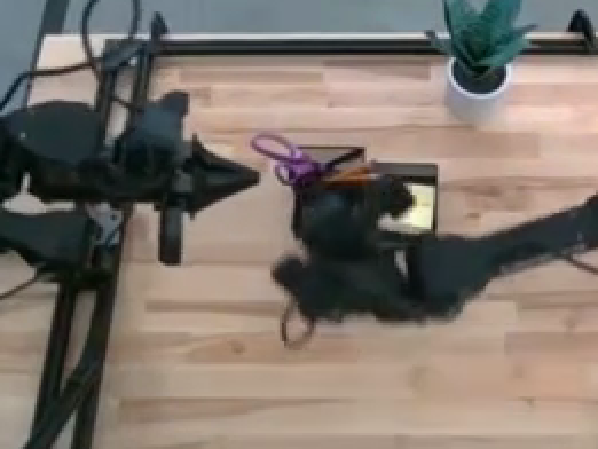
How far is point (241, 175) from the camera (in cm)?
74.7
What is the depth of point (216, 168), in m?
0.746
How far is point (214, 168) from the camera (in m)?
0.746
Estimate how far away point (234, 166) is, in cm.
75.1
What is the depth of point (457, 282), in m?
0.721
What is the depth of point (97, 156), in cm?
69.7
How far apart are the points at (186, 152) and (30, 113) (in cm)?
15.8
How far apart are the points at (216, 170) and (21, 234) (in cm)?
31.8
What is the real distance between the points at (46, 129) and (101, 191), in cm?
9.7
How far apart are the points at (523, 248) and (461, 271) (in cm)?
6.5
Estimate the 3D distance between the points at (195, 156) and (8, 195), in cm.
17.2
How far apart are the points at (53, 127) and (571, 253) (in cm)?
48.3
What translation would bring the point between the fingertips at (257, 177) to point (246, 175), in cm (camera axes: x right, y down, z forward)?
-1.0, -0.3, -1.1
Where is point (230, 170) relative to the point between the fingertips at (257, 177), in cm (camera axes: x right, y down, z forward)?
-2.6, -0.7, -1.1
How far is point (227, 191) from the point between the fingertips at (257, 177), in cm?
3.3
